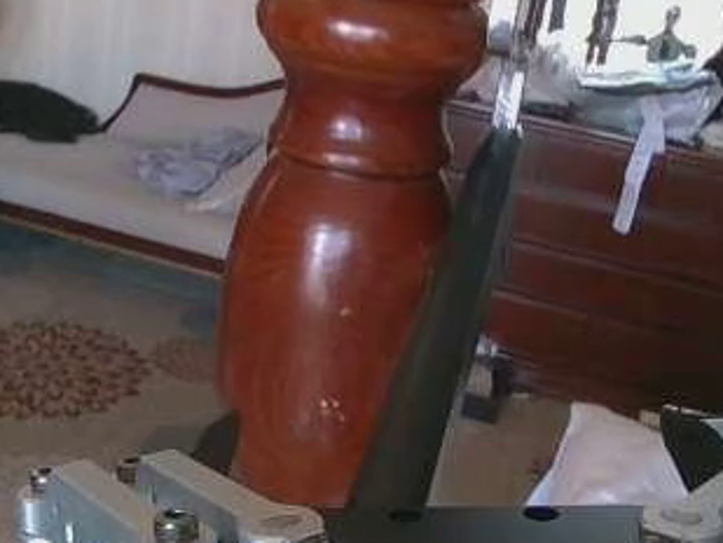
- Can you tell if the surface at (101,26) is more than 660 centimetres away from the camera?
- no
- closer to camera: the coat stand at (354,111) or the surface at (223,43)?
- the coat stand at (354,111)
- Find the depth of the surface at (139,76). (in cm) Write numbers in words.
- three hundred sixty centimetres
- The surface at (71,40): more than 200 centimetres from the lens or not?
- yes
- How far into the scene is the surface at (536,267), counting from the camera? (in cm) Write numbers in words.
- two hundred ninety-six centimetres
